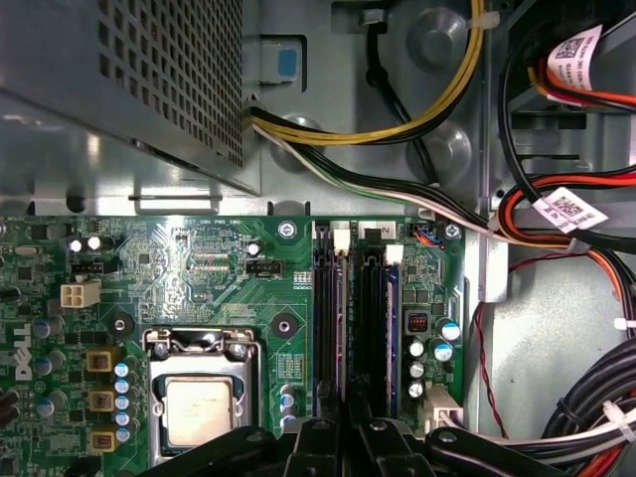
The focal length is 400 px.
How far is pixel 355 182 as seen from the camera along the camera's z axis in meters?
0.170

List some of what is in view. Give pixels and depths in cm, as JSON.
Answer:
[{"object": "metal power supply box", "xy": [119, 79], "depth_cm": 5.8}, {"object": "green motherboard", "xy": [199, 261], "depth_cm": 17.6}, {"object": "processor socket", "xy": [203, 402], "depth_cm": 17.3}]

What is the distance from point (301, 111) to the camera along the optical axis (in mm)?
183

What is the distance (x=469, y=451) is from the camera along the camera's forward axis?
0.098 metres

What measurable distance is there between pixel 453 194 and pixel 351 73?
7.3 cm

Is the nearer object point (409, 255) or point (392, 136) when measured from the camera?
point (392, 136)

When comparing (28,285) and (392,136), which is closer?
(392,136)

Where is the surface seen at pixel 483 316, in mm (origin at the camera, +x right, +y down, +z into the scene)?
(80, 35, 187)

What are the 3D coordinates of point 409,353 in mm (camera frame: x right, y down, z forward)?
(39, 46, 166)

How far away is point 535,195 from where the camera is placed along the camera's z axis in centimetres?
11.5

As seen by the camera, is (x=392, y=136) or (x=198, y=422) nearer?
(x=392, y=136)

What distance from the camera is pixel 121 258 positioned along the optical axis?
177 millimetres

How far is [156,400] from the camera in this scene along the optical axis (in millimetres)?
173

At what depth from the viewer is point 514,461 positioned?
9.2cm

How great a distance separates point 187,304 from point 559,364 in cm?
18.2

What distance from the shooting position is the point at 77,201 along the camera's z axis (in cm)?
18.2

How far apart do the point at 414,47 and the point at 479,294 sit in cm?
11.8

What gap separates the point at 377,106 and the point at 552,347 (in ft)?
0.473
